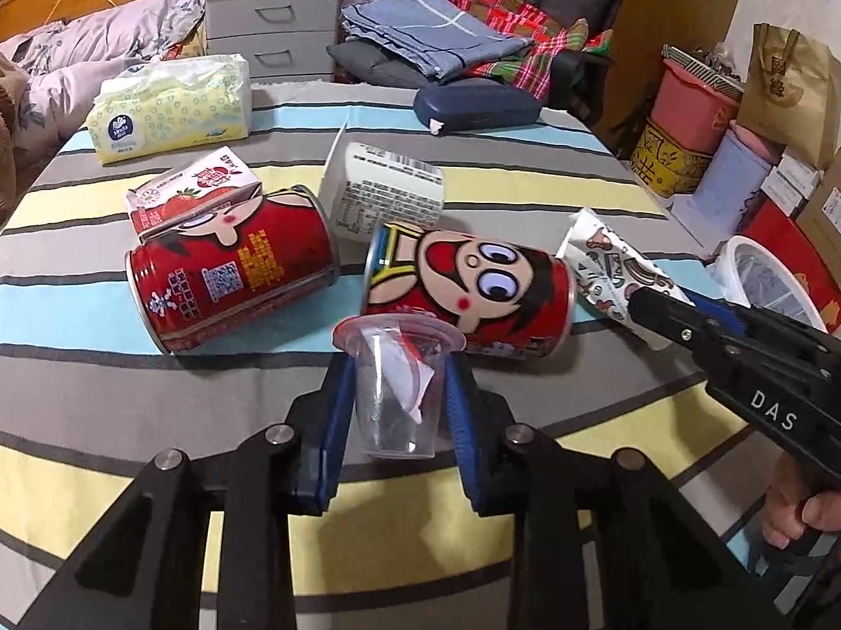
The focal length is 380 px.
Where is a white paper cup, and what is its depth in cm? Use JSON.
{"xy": [387, 195], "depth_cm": 17.0}
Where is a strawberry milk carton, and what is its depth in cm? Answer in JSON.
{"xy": [192, 192], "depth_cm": 16.7}
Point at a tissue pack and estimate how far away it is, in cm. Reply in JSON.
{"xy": [171, 117], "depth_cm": 22.0}
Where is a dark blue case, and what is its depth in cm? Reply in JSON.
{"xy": [476, 110], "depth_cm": 31.4}
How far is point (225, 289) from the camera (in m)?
0.126
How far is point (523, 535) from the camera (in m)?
0.049
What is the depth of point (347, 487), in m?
0.119
